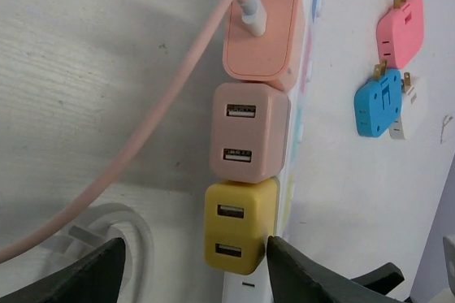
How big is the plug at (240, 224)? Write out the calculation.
Physical size ≈ 4.3 cm
Edges: (239, 274), (242, 183)
Size in the image = √((242 − 239)² + (274 − 183)²) = 91 px
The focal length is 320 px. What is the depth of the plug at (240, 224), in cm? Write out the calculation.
Distance from the camera = focal length × physical size / size in the image = 320 × 4.3 / 91 = 15.1 cm
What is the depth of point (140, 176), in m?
0.19
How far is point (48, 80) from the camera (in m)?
0.15
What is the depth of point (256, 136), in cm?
13.2
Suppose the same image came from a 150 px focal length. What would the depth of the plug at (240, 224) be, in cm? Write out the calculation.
Distance from the camera = focal length × physical size / size in the image = 150 × 4.3 / 91 = 7.1 cm
